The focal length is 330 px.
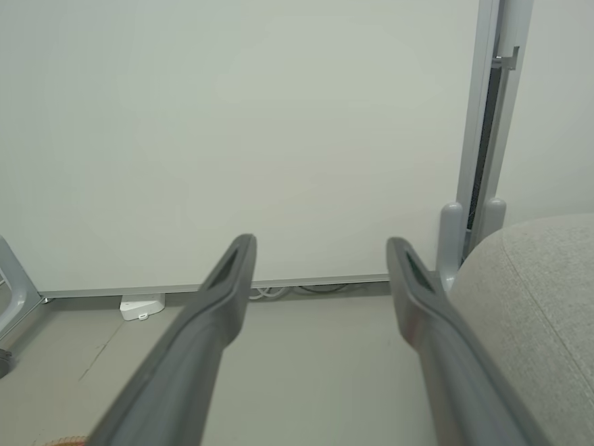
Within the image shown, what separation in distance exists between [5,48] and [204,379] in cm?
70.6

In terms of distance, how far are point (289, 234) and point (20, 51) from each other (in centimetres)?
52.5

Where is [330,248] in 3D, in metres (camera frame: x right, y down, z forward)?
(0.069, 0.051, 0.673)

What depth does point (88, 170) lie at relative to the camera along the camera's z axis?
628mm

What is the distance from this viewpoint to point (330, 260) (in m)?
0.689

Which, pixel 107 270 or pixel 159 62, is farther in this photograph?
pixel 107 270

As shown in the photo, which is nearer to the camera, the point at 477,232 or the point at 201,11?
the point at 201,11

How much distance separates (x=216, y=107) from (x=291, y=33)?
6.51 inches

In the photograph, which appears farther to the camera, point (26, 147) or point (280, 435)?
point (26, 147)

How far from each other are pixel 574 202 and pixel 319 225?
0.493 m

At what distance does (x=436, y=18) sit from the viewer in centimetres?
45.9

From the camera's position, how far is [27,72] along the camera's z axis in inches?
21.59

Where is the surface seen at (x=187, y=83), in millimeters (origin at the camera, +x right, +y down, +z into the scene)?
(-172, -220, 537)

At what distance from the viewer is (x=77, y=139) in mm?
599

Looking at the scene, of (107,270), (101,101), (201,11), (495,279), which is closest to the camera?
(495,279)

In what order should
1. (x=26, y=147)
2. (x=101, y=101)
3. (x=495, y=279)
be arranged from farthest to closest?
(x=26, y=147) > (x=101, y=101) > (x=495, y=279)

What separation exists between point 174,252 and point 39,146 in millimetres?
297

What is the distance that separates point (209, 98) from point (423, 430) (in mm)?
620

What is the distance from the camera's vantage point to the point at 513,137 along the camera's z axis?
533 mm

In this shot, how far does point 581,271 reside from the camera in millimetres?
252

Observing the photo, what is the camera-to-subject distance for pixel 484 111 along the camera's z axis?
517 mm

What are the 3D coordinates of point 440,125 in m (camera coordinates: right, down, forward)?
(0.237, -0.162, 0.532)

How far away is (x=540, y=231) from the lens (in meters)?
0.321
